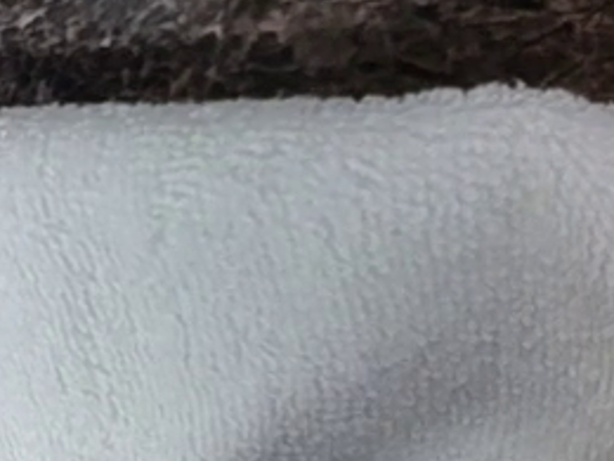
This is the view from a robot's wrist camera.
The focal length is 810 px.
Find the depth of the point at [575, 388]. Reply in plain English.
Approximately 8.7 centimetres.
quick q: the point at [598, 53] farther from cam than the point at [15, 358]?
no
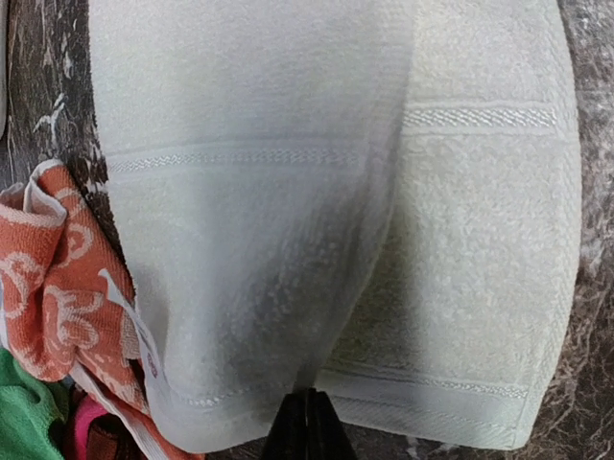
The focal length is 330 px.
Find the depth of the point at [341, 403]. Reply in plain English.
Approximately 10.6 centimetres.
quick q: the point at [467, 120] farther from cam than the point at [369, 385]?
no
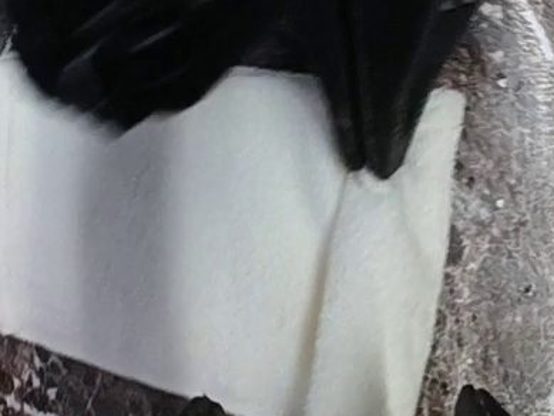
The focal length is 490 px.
Find the depth of the point at [197, 114]. Reply in plain English.
Approximately 18.3 centimetres.
quick q: the point at [437, 90] farther from cam than the point at [339, 136]?
yes
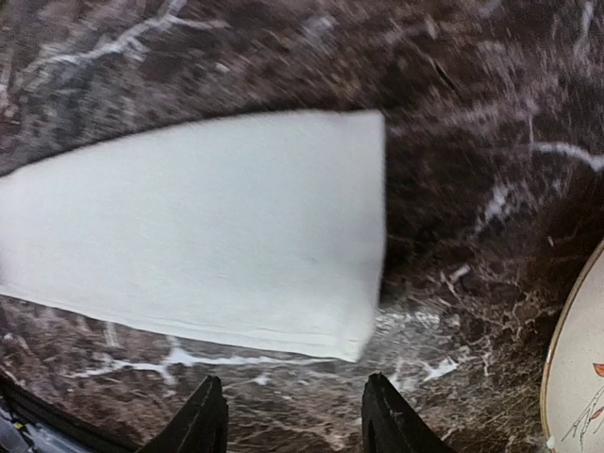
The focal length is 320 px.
Find the depth of the point at [541, 247]. Reply in plain English.
Approximately 12.5 centimetres.
quick q: the point at [64, 419] farther from cam than the point at [106, 221]?
yes
